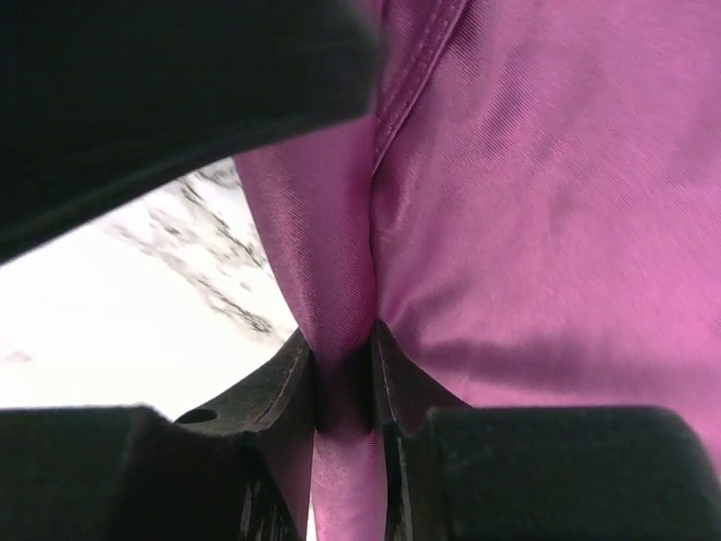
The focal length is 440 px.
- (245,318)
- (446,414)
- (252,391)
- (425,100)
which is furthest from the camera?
(245,318)

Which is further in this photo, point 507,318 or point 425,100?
point 507,318

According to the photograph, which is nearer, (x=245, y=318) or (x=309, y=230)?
(x=309, y=230)

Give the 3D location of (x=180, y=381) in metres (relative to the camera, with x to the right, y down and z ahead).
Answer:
(-0.077, 0.046, 0.185)

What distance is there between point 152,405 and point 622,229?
19.4 cm

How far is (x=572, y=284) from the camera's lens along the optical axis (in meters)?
0.13

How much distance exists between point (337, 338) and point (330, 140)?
5.3 centimetres

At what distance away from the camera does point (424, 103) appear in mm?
114

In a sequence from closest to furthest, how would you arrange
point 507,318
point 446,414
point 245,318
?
point 446,414 < point 507,318 < point 245,318

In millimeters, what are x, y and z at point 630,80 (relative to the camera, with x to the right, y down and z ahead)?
(63, -45, 103)

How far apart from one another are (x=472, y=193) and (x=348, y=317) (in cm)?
4.8

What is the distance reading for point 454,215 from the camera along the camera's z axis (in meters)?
0.12

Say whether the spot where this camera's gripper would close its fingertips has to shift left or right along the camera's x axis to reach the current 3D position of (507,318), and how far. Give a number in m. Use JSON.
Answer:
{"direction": "right", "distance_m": 0.050}

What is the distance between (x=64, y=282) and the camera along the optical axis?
176 mm

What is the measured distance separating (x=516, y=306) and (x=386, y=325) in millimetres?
40

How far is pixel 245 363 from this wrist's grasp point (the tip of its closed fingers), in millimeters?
49

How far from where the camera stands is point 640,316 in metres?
0.13

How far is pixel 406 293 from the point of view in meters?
0.14

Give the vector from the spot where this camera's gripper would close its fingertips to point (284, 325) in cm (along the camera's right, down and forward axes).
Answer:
(-2.3, -0.1, 1.1)

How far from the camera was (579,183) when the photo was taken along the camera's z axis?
115 millimetres

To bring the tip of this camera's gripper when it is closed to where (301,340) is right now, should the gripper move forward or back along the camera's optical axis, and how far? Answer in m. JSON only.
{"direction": "back", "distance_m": 0.027}

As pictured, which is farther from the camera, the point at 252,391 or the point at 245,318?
the point at 245,318

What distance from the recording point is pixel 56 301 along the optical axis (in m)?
0.18

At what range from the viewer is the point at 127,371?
0.622 feet

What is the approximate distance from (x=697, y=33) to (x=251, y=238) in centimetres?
12.9

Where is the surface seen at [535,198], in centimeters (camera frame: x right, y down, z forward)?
(4.6, -2.0, 11.9)

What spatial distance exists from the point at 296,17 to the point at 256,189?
6.6cm
